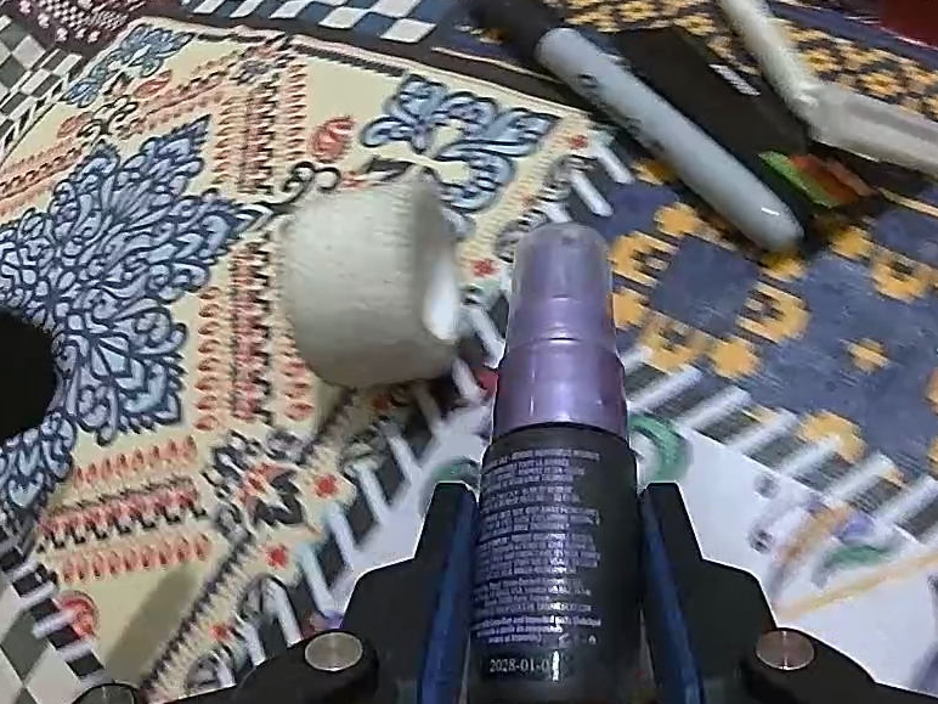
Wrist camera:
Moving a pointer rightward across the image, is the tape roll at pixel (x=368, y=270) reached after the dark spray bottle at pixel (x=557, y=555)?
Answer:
No.
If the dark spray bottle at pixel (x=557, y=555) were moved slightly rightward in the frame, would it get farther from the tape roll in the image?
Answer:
Yes.
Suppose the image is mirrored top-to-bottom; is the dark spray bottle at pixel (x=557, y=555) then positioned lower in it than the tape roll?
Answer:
No.
